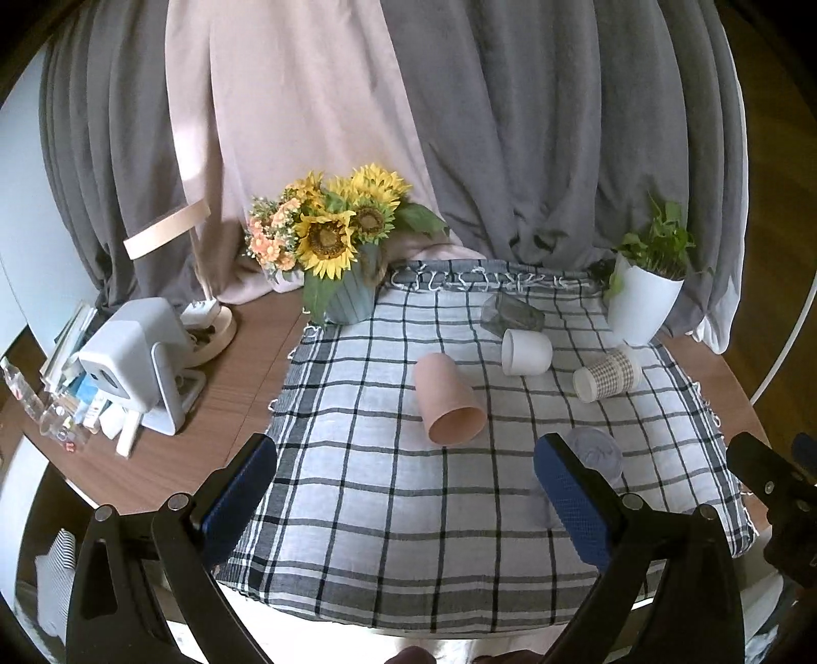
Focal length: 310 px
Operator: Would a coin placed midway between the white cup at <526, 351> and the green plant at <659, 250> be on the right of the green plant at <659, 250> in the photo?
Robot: No
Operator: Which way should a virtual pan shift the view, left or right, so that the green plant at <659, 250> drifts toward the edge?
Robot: Left
